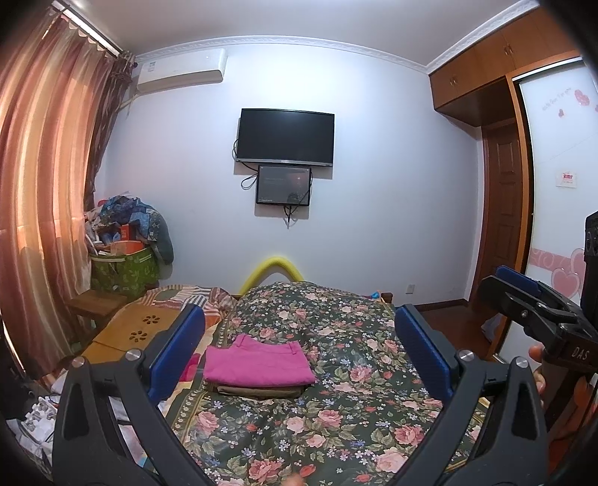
From where the camera is, is the floral bedspread at column 336, row 419 the more distant one compared to the spot at pixel column 388, row 394? Don't guess: give 'null' if it isn't shown. -> no
Give the pixel coordinates of the folded olive-brown garment. Don't guess: give 'null' if it isn't shown. -> column 258, row 391
Could you tell me how far apart the spot at pixel column 314, row 343 and the spot at pixel column 210, row 337 really are? No need to be exact. Tell me briefly. -> approx 40cm
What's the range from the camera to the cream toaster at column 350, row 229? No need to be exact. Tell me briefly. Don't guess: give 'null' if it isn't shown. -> null
Any TV in view? -> yes
